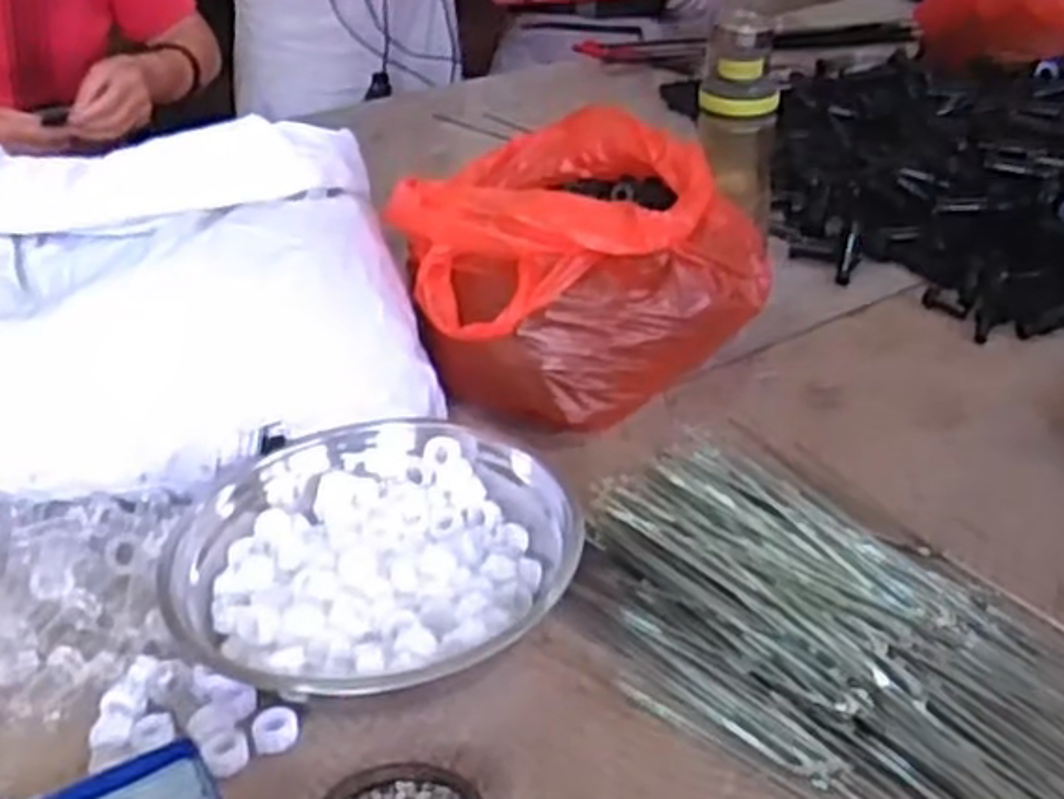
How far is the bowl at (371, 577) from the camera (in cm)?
66.3
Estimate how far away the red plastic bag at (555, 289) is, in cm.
93.3
